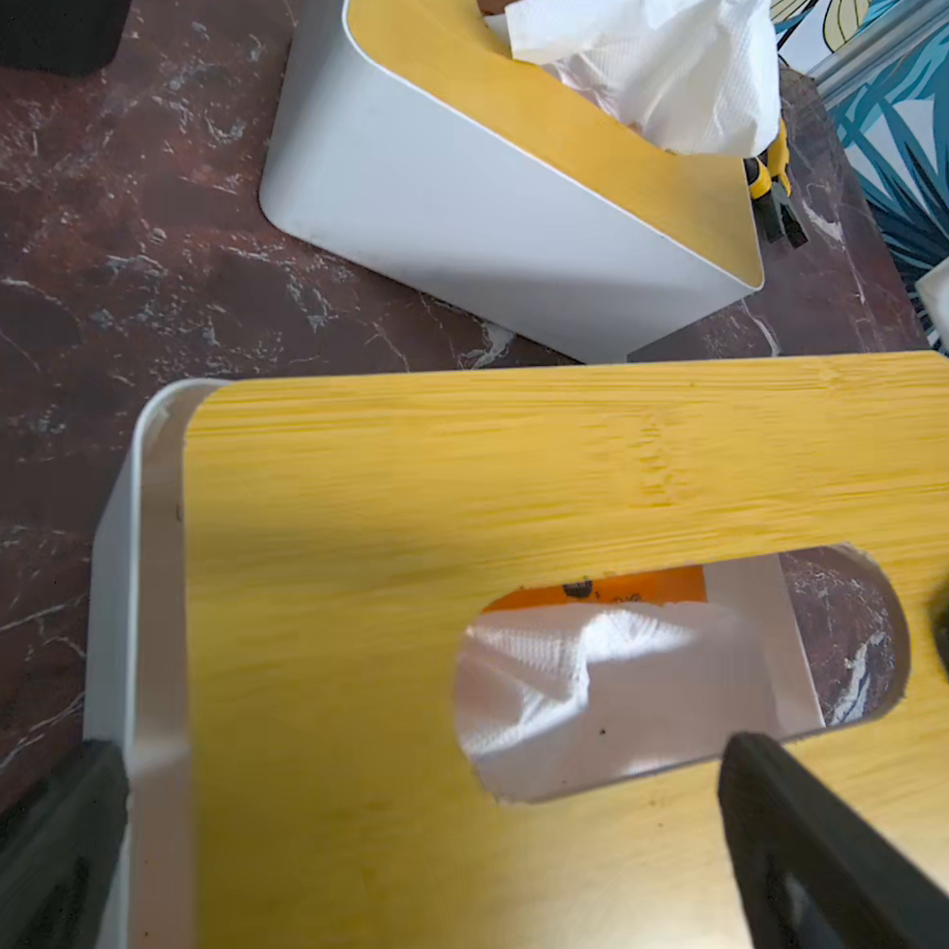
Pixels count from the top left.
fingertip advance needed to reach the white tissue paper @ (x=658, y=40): 20.7cm.
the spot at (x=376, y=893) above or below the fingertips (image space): Below.
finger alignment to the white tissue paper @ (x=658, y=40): 8.8cm to the right, 8.9cm up.
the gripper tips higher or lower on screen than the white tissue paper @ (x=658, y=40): Lower.
